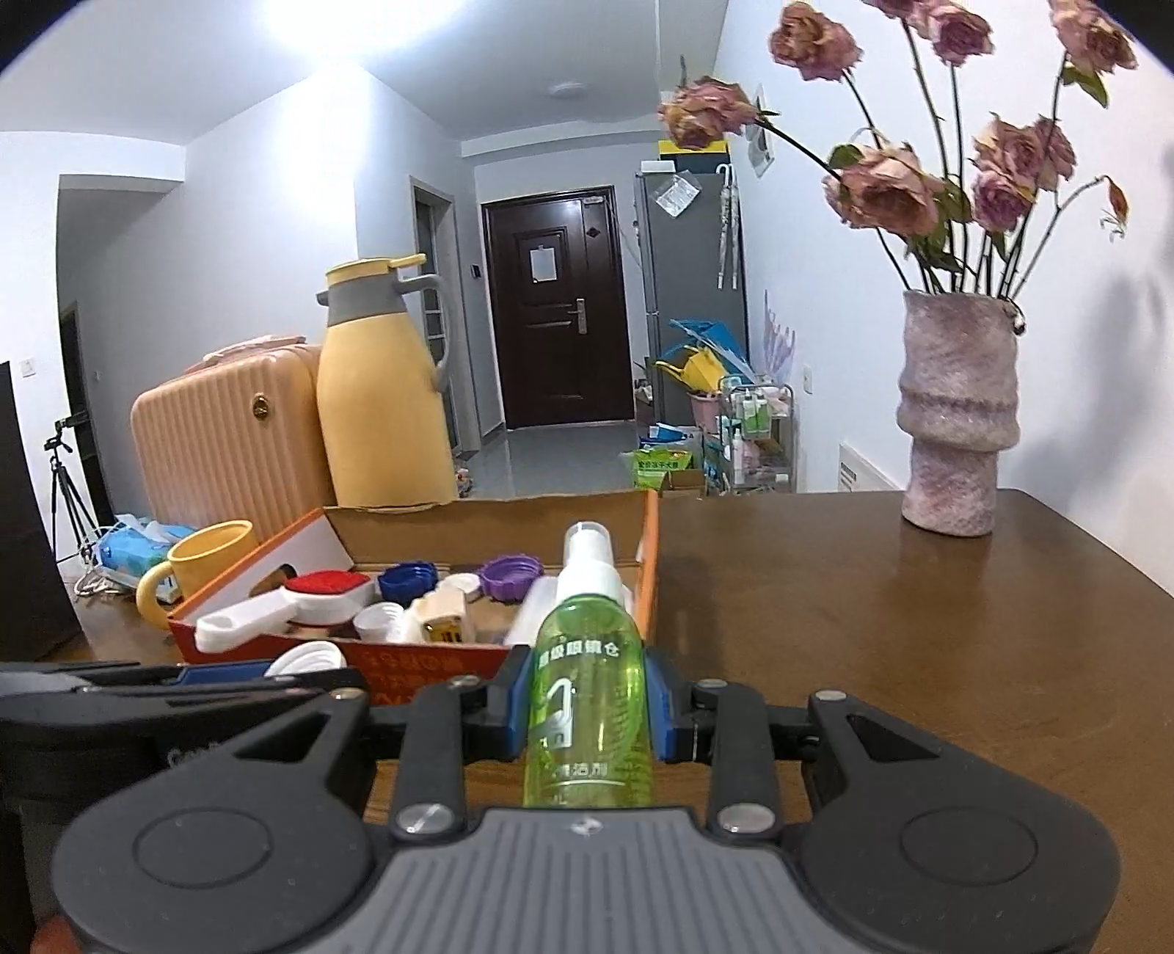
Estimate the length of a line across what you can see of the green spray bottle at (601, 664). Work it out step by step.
Real size ≈ 2.6 cm
Edges: (534, 663), (644, 666)
Apparent size = √((644 - 534)² + (666 - 663)²) = 110 px
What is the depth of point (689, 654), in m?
0.352
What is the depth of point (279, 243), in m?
2.359
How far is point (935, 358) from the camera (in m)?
0.415
